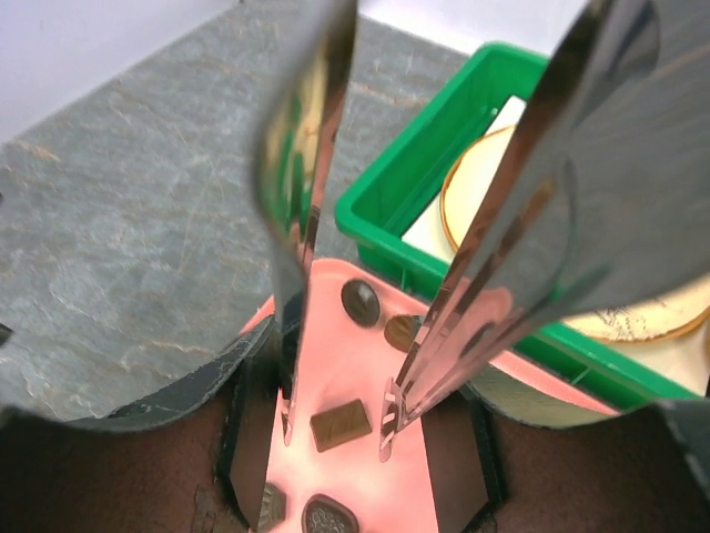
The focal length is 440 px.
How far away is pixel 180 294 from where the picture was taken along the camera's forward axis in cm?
33.4

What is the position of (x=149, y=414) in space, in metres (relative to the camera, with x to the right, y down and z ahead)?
(-0.034, 0.025, 0.072)

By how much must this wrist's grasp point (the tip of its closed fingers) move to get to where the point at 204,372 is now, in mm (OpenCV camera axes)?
(-31, 3, -52)

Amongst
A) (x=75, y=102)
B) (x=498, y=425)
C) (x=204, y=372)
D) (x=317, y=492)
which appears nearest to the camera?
(x=498, y=425)

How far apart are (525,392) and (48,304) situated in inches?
14.55

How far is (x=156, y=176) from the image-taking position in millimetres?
405

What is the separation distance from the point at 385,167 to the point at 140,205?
0.742 feet

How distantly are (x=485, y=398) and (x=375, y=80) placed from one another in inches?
17.61

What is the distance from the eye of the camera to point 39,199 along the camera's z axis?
1.300 ft

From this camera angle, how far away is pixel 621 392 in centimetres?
25.0

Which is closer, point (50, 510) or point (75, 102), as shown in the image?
point (50, 510)

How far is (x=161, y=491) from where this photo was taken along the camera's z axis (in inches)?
2.21

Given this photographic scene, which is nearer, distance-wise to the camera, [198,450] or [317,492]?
[198,450]

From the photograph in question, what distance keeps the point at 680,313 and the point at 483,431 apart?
27.4cm

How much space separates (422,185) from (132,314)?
0.832 ft

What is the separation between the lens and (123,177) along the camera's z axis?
1.332 ft

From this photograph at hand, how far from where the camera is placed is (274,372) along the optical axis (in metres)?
0.13

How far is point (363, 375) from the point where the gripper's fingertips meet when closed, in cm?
15.0

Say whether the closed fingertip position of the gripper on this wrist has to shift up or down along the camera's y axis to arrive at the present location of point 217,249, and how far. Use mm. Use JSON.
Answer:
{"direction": "up", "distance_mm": 36}

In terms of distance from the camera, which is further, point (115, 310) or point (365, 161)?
point (365, 161)

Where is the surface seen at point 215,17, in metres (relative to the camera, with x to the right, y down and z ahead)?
(-0.178, -0.324, 0.556)

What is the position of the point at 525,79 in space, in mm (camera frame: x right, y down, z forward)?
(154, -168, 385)

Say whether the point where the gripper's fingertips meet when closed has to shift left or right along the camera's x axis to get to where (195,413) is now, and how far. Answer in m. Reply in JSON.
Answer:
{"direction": "left", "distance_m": 0.024}

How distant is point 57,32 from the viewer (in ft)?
1.62

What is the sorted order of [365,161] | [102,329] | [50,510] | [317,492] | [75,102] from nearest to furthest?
[50,510]
[317,492]
[102,329]
[365,161]
[75,102]

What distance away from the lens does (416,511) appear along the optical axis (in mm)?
246

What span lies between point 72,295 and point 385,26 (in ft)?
1.48
